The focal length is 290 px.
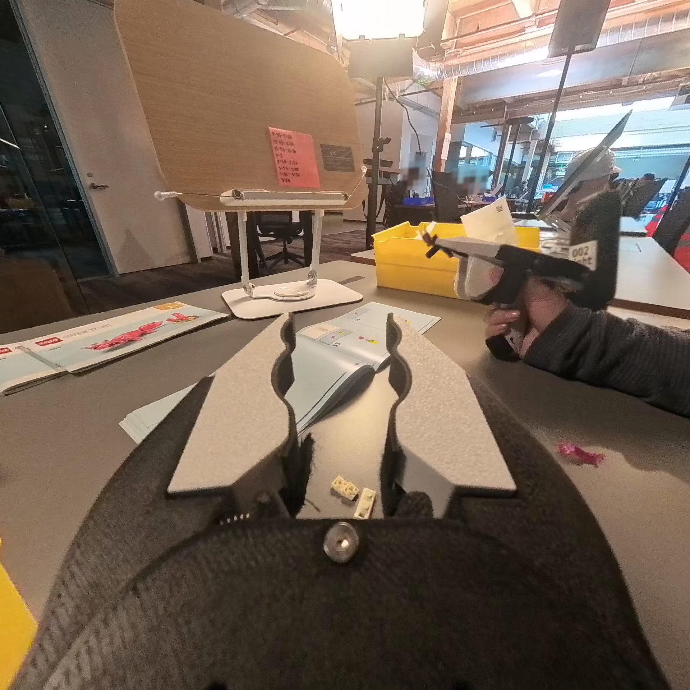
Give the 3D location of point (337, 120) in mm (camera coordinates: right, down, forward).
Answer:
(-13, -381, 491)

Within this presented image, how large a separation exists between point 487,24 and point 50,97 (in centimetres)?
595.7

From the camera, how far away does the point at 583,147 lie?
4927 mm

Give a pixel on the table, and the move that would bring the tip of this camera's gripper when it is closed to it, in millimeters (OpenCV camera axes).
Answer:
(74, 429), offset (-211, 81, 74)

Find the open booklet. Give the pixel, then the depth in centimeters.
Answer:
[336, 358], 29.3 centimeters

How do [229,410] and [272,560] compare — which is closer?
[272,560]

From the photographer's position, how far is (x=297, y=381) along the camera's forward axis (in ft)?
0.886

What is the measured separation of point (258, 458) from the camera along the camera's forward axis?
0.068 metres

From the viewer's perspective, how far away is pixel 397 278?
56.8 centimetres

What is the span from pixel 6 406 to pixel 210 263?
410.0 centimetres

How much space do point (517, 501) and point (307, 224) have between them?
277.3cm

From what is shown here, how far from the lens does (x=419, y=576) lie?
0.046m

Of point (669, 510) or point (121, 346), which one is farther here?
point (121, 346)

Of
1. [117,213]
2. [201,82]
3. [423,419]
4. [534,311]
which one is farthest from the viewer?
[117,213]

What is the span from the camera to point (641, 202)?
115.06 inches

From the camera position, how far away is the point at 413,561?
4.8cm

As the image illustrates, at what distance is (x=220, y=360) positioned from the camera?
1.062ft

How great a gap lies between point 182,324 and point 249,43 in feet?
1.288

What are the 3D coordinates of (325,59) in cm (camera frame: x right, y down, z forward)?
(-3.2, -46.1, 46.7)
